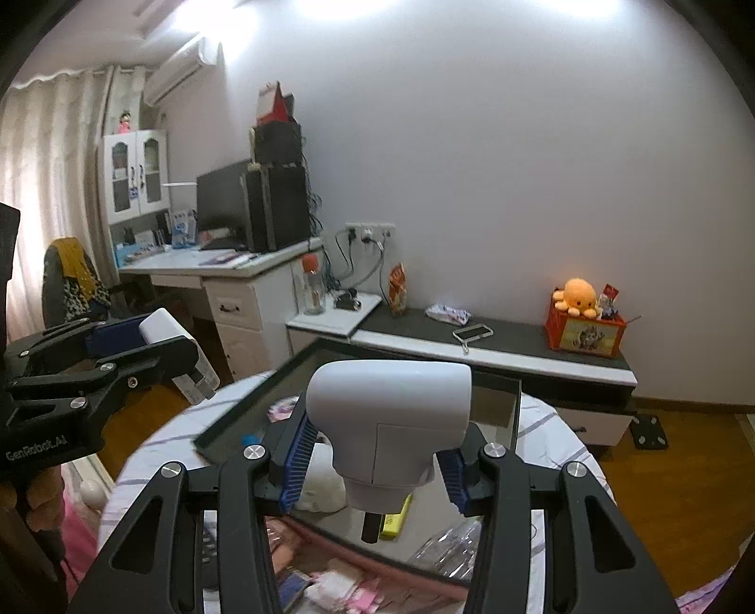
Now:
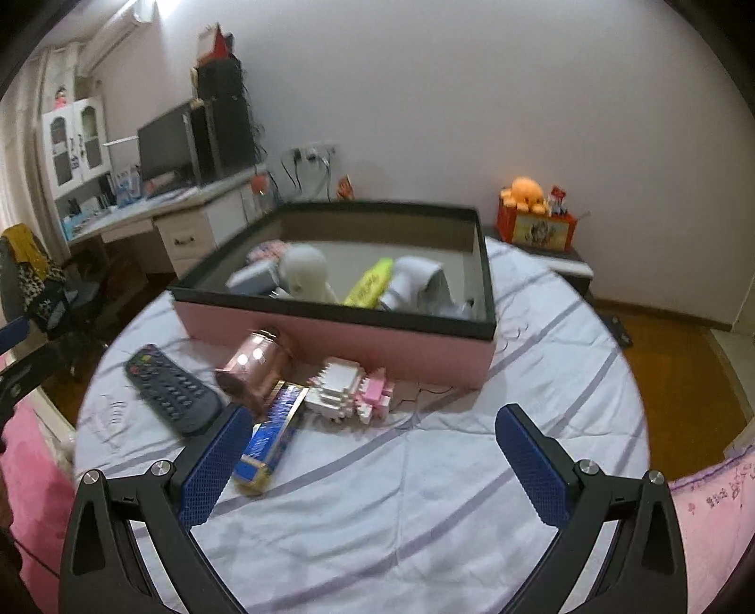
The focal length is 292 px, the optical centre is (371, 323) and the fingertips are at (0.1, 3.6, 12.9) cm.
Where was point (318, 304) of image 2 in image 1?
[327, 531]
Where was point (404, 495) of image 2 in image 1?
out of view
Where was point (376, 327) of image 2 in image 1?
[378, 559]
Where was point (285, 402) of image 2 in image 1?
[289, 588]
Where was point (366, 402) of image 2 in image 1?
[356, 608]
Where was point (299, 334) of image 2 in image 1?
[308, 537]
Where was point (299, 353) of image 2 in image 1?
[308, 543]
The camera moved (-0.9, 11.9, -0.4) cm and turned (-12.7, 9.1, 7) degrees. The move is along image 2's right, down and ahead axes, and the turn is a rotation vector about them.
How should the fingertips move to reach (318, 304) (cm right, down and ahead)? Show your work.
In image 1: (327, 531)
Lens distortion: too large to triangulate
Depth ≈ 18.3 cm
Right of the camera = (x - centre x) * depth / focal length = (318 - 371) * 18.3 / 292 = -3.3 cm
Down from the camera = (y - centre y) * depth / focal length = (304 - 323) * 18.3 / 292 = -1.2 cm
Offset = (right, down, depth) - fingertips = (-3.3, -1.2, 18.3) - (0.1, 3.6, 12.9) = (-3.4, -4.8, 5.4) cm
Between the fingers? no
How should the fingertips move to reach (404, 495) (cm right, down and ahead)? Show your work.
In image 1: out of view, so can't triangulate
Depth ≈ 13.7 cm
Right of the camera ≈ 1.7 cm
Down from the camera ≈ 9.2 cm
Offset = (right, down, depth) - fingertips = (1.7, 9.2, 13.7) - (0.1, 3.6, 12.9) = (1.6, 5.6, 0.8) cm
Between the fingers? no
